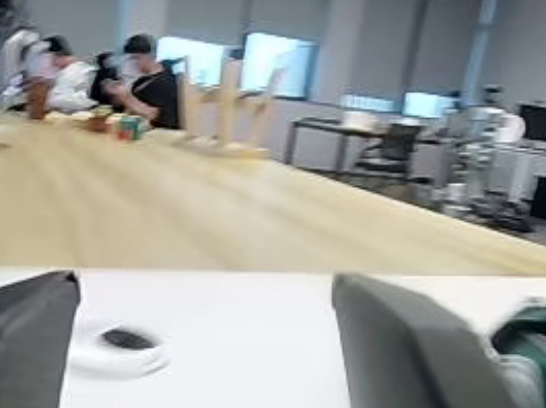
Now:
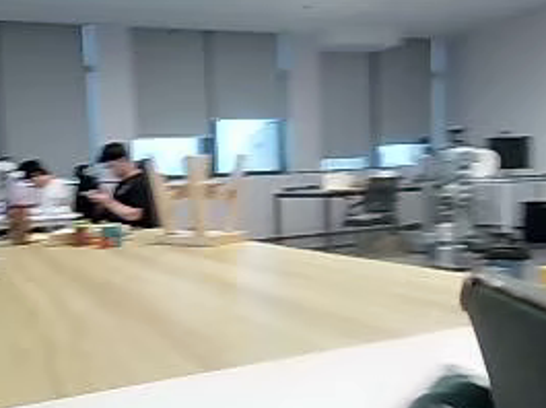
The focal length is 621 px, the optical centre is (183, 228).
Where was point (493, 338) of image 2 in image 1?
on the gripper
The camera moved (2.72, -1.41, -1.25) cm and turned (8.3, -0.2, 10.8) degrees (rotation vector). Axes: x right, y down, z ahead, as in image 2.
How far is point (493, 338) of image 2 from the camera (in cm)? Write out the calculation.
In image 1: it moves with the camera, so can't triangulate
Depth by eye ~ 8.1 cm
